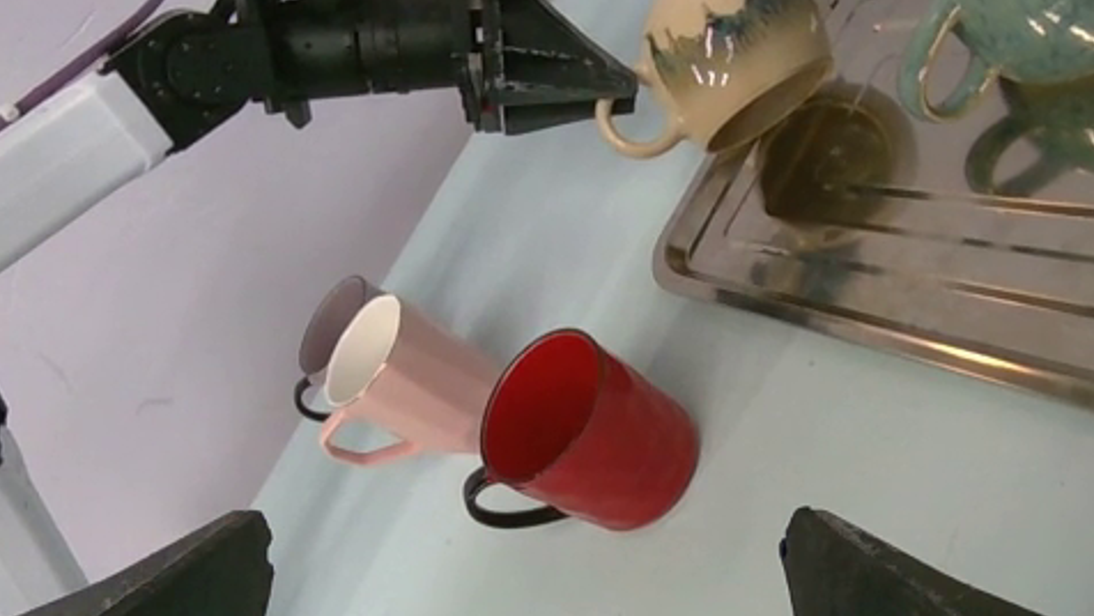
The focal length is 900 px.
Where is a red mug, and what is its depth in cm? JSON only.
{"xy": [582, 435], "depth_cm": 43.2}
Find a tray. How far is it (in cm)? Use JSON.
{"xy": [1058, 244], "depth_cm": 38.5}
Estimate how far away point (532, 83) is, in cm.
50.0
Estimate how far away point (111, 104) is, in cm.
48.0
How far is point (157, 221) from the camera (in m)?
0.846
